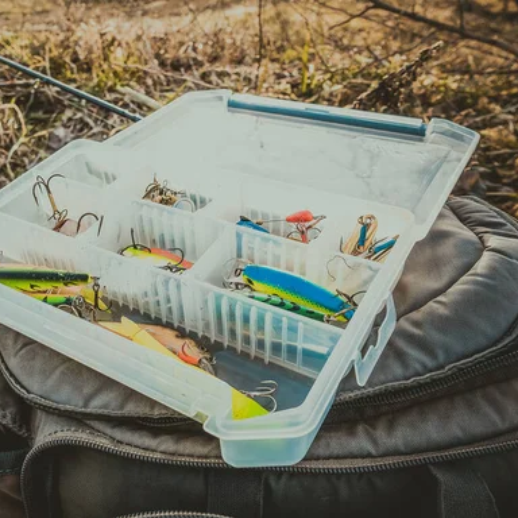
How much farther than the surface at (394, 413) is the clear plastic tackle box near (208, 236) from the camera? 10.7 cm
Is the camera more than 90 cm away from the blue and yellow lure near (296, 290)? no
Estimate depth: the green striped lure near (31, 277). 55.5 cm
Find the depth of the surface at (310, 348). 50.1 cm
What's the z-distance of the surface at (422, 132) from the camera? 64.9 cm
